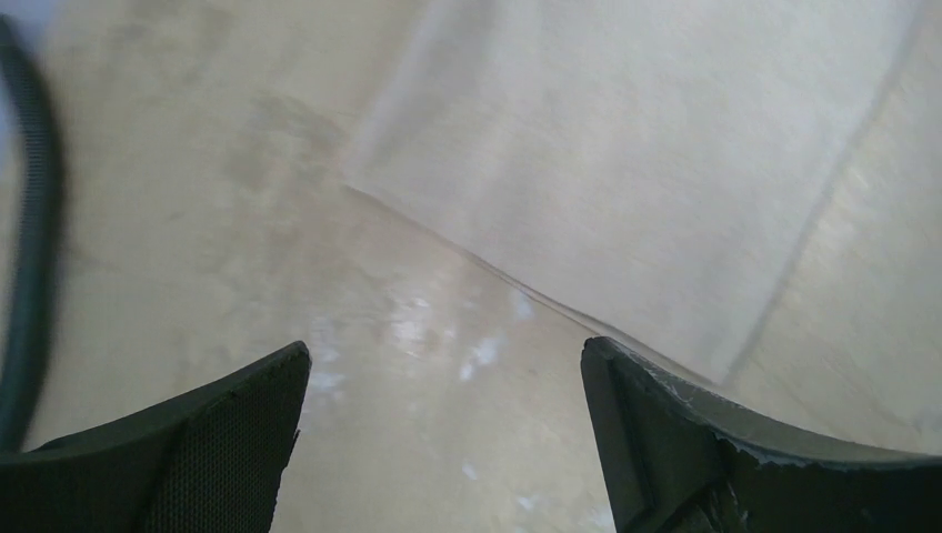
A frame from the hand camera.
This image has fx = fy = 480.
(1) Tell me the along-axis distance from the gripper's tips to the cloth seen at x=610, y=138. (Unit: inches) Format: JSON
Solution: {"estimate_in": 6.6}
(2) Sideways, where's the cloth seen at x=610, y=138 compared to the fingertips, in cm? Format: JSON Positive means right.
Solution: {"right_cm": 8.6}
